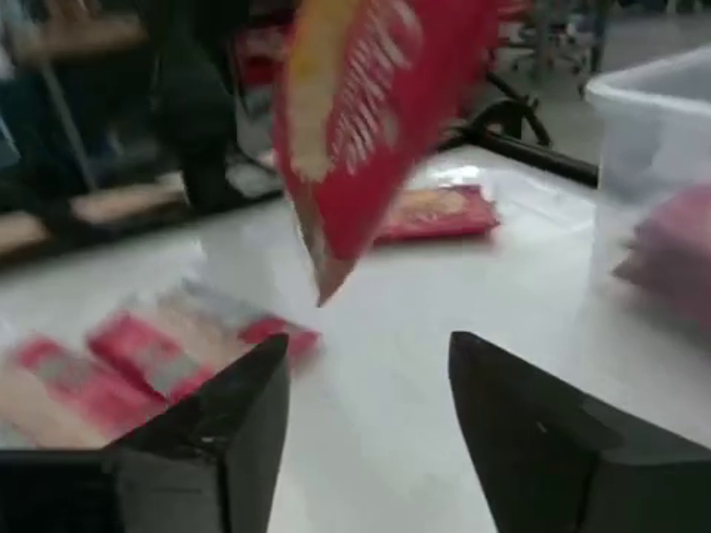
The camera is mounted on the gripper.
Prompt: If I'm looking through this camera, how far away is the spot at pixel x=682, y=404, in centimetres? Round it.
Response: 28 centimetres

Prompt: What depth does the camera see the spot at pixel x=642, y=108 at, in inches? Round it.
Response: 11 inches

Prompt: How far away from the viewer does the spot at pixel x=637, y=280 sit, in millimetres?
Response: 339 millimetres

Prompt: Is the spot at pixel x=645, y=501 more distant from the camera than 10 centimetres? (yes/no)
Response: no

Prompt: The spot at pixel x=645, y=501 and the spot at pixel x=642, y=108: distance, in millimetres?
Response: 282 millimetres

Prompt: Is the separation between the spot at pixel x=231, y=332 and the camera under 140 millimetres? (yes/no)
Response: no

